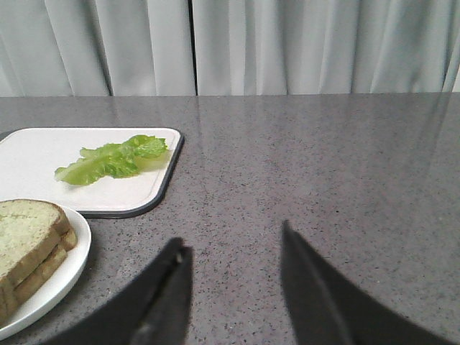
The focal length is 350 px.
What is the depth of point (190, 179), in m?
0.50
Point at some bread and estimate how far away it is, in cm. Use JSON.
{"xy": [25, 229], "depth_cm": 35.2}
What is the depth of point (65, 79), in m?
0.79
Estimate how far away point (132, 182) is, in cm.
48.3
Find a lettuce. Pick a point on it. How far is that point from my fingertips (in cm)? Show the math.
Where the fingertips would meet: at (236, 261), depth ≈ 11.7 cm
Lettuce: at (111, 159), depth ≈ 51.0 cm
Forward = object depth - fingertip depth = 51.0 - 11.7 = 39.3 cm
Right of the fingertips ≈ -17.0 cm
Down from the fingertips ≈ -3.8 cm
Total distance = √(forward² + right² + down²) = √(39.3² + (-17.0)² + (-3.8)²) = 43.0 cm
